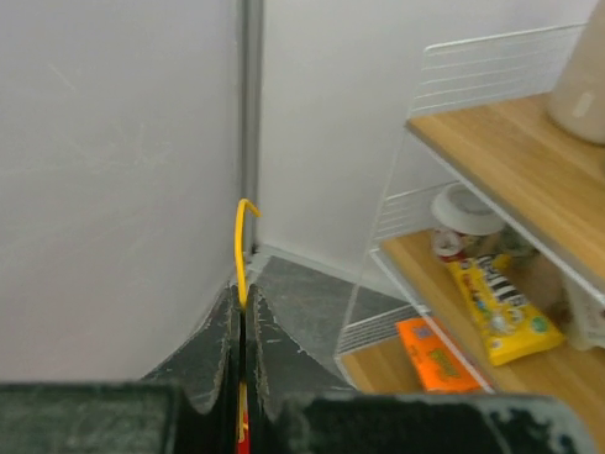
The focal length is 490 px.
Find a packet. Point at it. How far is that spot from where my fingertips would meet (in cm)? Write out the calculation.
Where the fingertips would meet: pixel (243, 301), depth ~ 14.9 cm
Packet: pixel (513, 328), depth ~ 44.8 cm
Ahead = object depth - fingertip depth = 44.8 - 14.9 = 29.9 cm
Right of the fingertips ~ 24.7 cm
Down from the fingertips ~ 6.5 cm
Distance = sqrt(ahead**2 + right**2 + down**2) = sqrt(29.9**2 + 24.7**2 + 6.5**2) = 39.3 cm
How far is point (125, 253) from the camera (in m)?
0.582
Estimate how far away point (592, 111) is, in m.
0.415
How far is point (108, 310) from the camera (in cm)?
58.7
